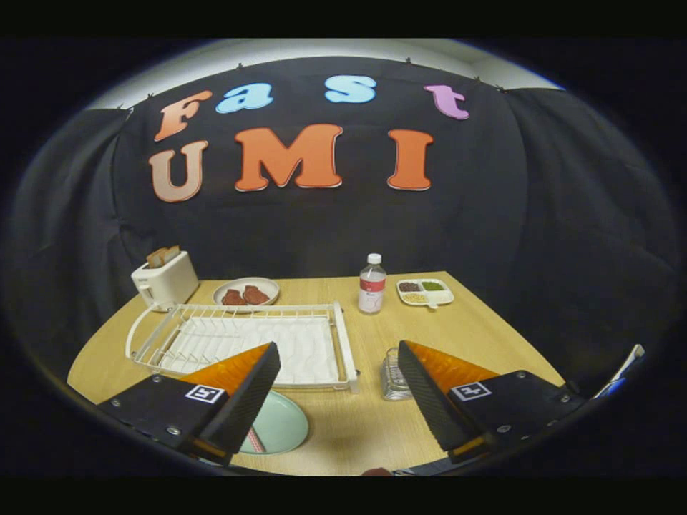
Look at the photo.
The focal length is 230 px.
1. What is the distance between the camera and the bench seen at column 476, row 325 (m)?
0.522 m
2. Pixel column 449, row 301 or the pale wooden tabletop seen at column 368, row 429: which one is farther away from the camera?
Pixel column 449, row 301
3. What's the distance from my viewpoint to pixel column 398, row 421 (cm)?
28.2 cm
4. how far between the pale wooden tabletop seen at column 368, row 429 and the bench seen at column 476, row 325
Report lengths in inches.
16.3 in
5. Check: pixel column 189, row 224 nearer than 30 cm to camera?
No
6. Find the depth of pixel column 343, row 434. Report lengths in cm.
26.0 cm
